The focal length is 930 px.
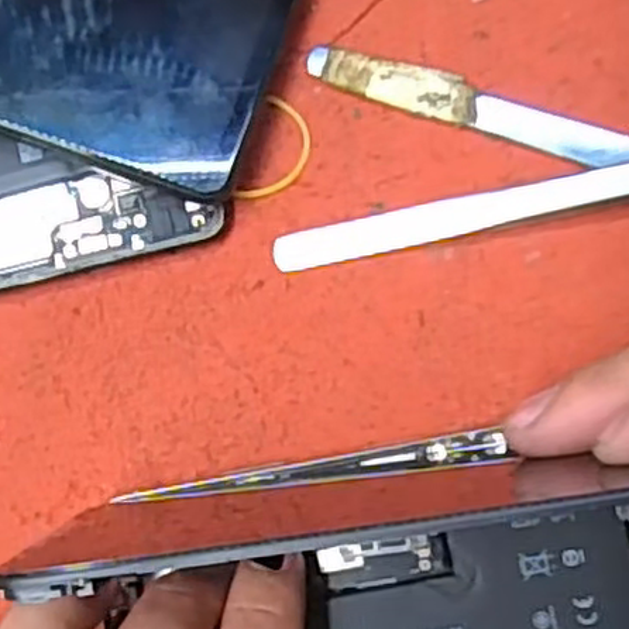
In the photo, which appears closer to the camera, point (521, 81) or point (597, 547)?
point (597, 547)

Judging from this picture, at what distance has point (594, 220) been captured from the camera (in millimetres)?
241

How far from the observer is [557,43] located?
0.248 metres

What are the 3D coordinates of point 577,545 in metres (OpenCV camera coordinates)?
(0.063, 0.055, 0.224)

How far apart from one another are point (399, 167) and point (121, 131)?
7.2cm

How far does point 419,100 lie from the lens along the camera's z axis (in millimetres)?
245

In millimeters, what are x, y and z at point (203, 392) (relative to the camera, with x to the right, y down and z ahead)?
(-29, 21, 242)

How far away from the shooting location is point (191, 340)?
0.800ft

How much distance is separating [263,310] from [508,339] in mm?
63

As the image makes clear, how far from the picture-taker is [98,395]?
9.59 inches

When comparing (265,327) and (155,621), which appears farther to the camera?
(265,327)

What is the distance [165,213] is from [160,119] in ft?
0.081

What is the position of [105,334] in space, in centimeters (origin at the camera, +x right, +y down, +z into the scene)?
(-5.6, 0.6, 24.6)

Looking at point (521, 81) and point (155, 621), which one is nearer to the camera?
point (155, 621)

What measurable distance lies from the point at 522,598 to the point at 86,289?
5.36 inches

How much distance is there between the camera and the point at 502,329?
0.240m

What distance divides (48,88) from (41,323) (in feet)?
0.203

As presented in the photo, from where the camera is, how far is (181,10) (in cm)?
23.6

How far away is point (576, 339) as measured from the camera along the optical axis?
0.237 m

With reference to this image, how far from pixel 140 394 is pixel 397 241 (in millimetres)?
78

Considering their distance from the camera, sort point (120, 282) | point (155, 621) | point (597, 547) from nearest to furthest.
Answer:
point (155, 621) < point (597, 547) < point (120, 282)

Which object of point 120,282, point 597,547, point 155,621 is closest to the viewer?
point 155,621

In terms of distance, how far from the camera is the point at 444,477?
0.779 feet
